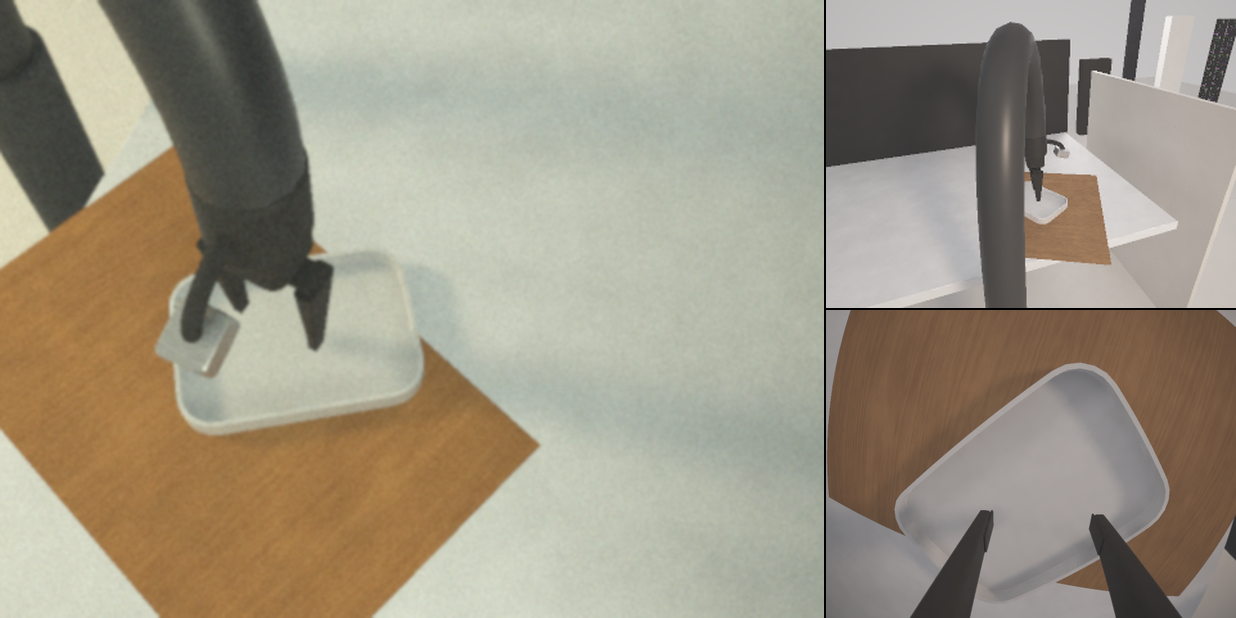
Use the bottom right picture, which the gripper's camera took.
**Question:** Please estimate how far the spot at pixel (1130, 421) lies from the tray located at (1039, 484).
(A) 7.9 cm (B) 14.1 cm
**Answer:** (A) 7.9 cm

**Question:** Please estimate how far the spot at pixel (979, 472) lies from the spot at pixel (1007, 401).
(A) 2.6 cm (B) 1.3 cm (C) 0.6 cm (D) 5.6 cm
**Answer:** (D) 5.6 cm

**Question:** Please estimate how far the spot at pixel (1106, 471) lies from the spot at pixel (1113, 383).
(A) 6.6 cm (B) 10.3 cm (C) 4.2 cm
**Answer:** (A) 6.6 cm

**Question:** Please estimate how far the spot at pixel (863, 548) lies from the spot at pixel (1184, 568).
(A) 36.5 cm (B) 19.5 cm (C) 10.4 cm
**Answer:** (A) 36.5 cm

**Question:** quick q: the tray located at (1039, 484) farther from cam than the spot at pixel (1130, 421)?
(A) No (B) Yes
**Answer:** (B) Yes

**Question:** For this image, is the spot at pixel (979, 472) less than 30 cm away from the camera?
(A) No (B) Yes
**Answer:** (B) Yes

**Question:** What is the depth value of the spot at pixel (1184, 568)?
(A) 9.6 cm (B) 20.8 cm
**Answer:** (B) 20.8 cm

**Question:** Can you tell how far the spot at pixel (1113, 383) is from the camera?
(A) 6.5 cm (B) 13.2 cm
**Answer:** (B) 13.2 cm

